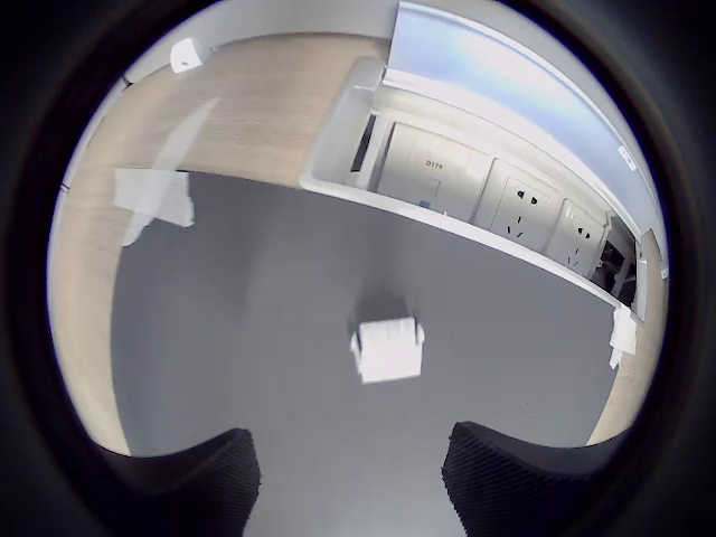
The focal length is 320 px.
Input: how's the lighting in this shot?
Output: bright, with dark edges around the lens
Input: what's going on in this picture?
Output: a wide-angle view from a gripper looks down at a small white object on a dark gray mat, with a power outlet box set into the wooden desk behind it.
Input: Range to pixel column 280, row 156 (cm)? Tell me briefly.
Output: Maybe 14.5 cm.
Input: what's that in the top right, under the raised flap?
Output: it's a recessed box with power sockets in it.
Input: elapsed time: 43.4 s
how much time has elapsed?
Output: 43.4 seconds have elapsed.
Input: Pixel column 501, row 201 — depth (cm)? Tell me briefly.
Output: Roughly 24.8 cm from the viewpoint.
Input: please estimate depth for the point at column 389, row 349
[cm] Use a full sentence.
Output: The camera is 13.2 cm from the point at column 389, row 349.
